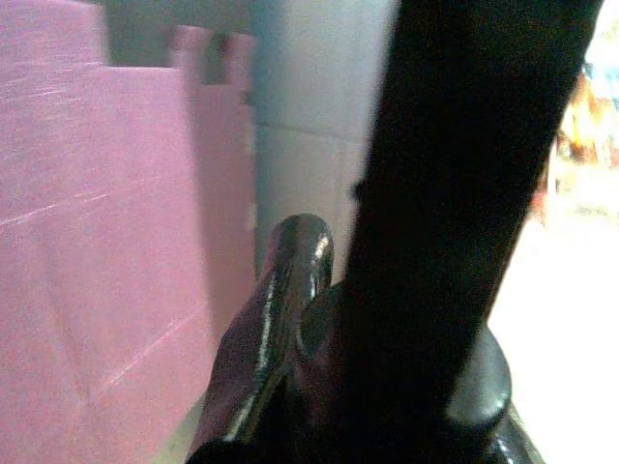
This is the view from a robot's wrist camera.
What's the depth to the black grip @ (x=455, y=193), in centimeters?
5.8
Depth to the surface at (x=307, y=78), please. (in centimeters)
52.3
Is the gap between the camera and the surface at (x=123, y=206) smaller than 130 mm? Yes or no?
No
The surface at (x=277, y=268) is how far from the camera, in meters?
0.080
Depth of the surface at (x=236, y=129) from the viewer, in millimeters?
489
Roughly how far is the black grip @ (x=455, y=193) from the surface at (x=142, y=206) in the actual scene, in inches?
13.4
